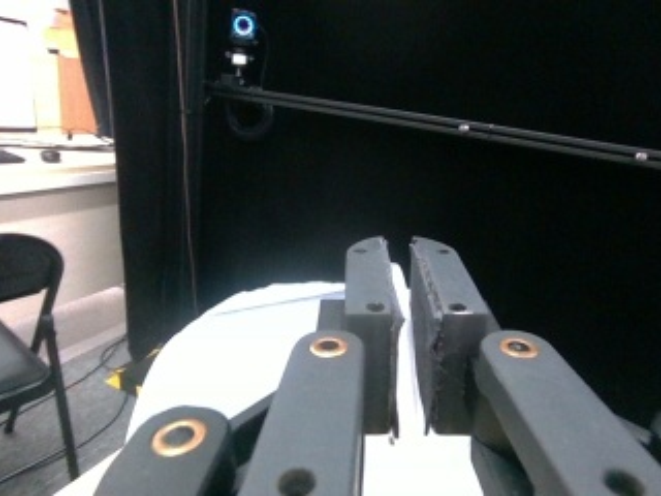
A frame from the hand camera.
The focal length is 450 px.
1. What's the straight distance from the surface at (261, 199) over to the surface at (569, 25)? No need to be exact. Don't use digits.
three feet
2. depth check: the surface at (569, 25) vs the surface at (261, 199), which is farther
the surface at (261, 199)
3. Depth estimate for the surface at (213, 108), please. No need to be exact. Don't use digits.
five feet
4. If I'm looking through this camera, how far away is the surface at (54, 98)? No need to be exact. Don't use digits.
six feet
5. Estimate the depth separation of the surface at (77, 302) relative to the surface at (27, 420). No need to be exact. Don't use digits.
one foot
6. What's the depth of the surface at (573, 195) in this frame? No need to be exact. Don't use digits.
four feet
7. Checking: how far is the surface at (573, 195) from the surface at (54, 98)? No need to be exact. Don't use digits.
seven feet
